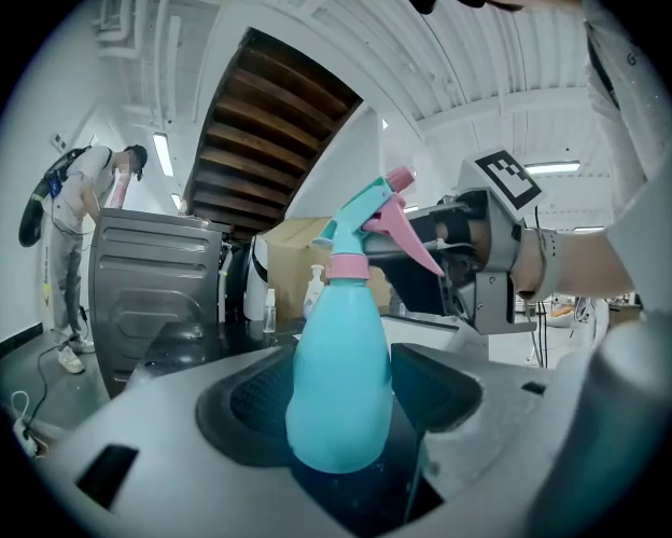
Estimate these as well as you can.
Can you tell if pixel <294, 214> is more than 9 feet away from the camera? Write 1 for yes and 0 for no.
0
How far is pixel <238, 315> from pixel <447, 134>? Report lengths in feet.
Approximately 10.9 feet
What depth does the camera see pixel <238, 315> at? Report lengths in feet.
Approximately 5.1 feet
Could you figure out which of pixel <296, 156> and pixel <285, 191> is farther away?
Pixel <285, 191>
